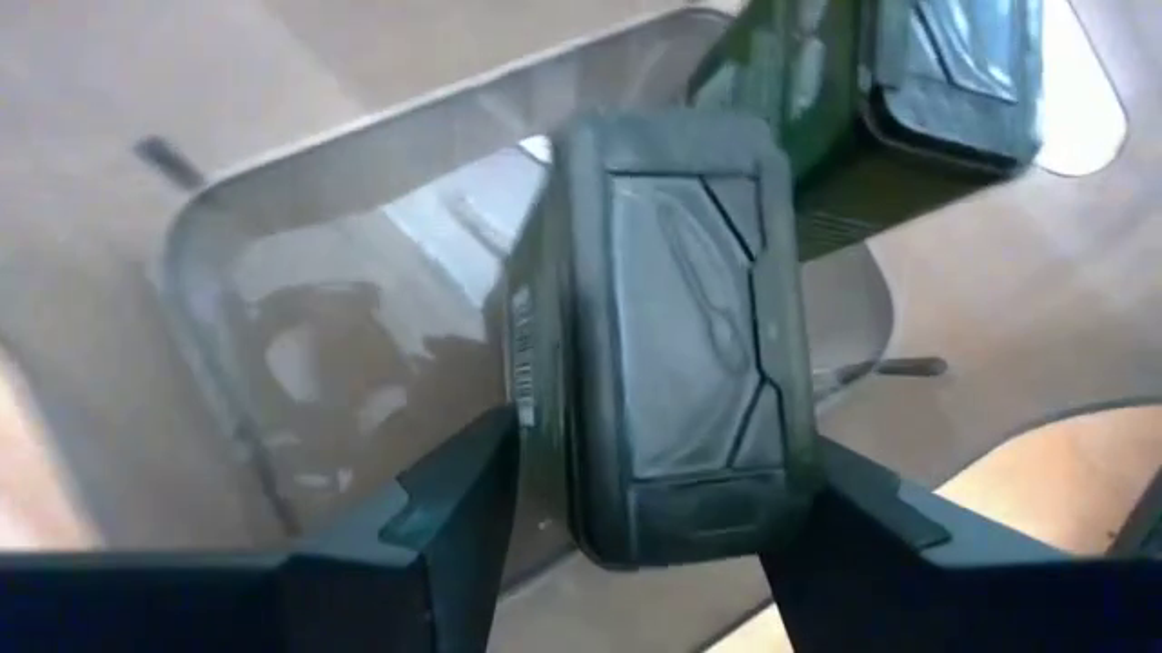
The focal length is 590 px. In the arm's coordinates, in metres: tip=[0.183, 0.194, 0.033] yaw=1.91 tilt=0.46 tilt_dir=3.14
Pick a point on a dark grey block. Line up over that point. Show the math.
Dark grey block: pixel (681, 345)
Going straight down, the gripper lands at: (638, 420)
Gap right in the picture ≈ -0.005 m (measured in the arm's xy plane; from this camera angle, the point appears right of the landing spot)
Gap up in the picture ≈ 0.012 m
Picture right, in the arm's axes = (cos(yaw), sin(yaw)) = (cos(1.91), sin(1.91)) = (-0.333, 0.943)
Picture up, in the arm's axes = (-sin(yaw), cos(yaw)) = (-0.943, -0.333)
Move = gap right × picture right + gap up × picture up = -0.005 × (-0.333, 0.943) + 0.012 × (-0.943, -0.333) = (-0.010, -0.009) m
New position = tip + move = (0.183, 0.194) + (-0.010, -0.009) = (0.173, 0.185) m
Length of the move = √((-0.010)² + (-0.009)²) = 0.013 m
Lined up before moving (within 0.02 m)? 0.013 < 0.02, so yes
